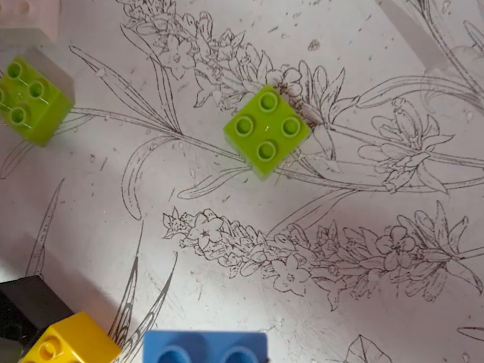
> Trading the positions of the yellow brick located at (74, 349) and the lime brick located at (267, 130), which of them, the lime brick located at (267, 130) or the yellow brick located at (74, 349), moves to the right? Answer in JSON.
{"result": "the yellow brick"}
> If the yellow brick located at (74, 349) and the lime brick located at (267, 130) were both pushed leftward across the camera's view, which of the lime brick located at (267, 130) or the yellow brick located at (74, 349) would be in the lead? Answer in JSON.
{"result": "the yellow brick"}
